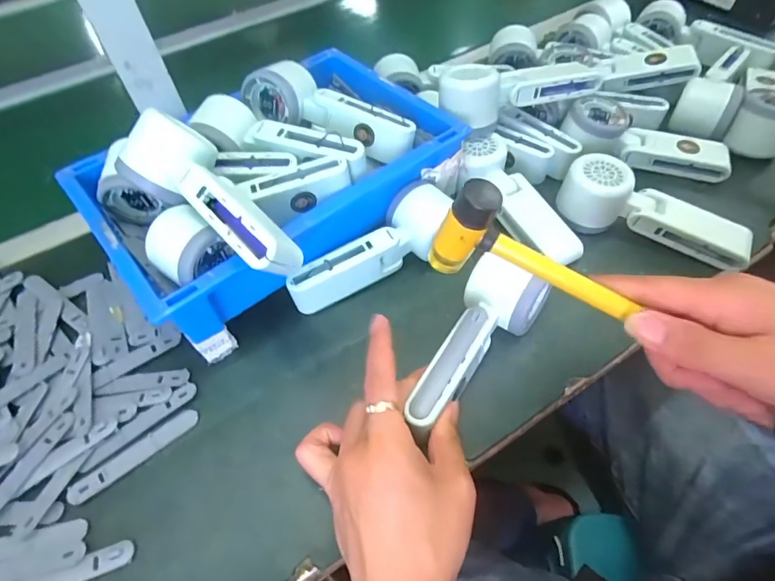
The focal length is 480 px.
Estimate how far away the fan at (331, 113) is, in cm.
44.9
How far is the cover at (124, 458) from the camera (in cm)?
34.7
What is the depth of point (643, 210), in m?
0.406
